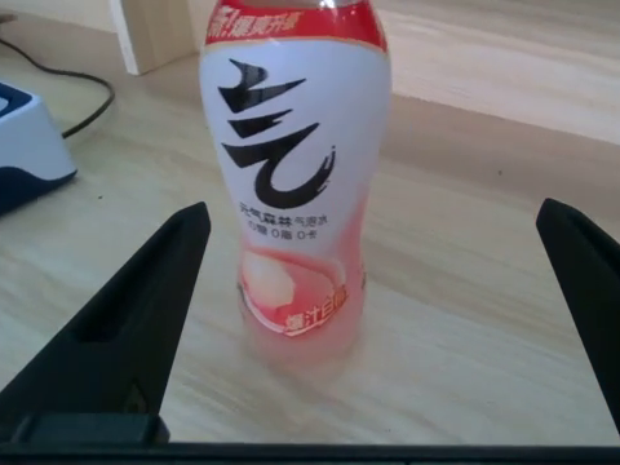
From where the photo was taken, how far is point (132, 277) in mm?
92

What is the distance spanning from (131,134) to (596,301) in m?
0.48

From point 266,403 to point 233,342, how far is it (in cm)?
4.8

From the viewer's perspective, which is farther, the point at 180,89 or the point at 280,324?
the point at 180,89

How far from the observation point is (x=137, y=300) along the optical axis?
0.09 m

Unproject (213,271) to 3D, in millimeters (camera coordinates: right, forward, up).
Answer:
(-71, 321, -29)

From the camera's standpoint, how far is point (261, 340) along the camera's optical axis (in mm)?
276

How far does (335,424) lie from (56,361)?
0.19 meters

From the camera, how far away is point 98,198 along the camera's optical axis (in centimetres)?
38.5

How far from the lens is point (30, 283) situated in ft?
1.00

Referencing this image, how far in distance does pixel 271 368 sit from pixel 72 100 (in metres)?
0.46

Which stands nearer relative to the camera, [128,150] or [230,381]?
[230,381]

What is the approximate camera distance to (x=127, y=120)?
1.643 ft

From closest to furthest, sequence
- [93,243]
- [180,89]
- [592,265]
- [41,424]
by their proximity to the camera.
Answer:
1. [41,424]
2. [592,265]
3. [93,243]
4. [180,89]

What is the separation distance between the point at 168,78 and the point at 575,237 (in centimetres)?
58.1

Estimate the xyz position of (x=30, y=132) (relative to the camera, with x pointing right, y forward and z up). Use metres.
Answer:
(-0.213, 0.340, 0.077)

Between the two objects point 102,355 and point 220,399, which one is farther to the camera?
point 220,399

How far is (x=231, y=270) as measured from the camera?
0.32 metres

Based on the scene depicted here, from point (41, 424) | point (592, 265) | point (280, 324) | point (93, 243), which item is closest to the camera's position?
point (41, 424)

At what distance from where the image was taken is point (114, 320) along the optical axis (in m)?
0.09

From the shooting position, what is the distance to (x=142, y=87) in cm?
56.0

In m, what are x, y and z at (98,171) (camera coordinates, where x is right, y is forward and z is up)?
(-0.201, 0.419, 0.059)
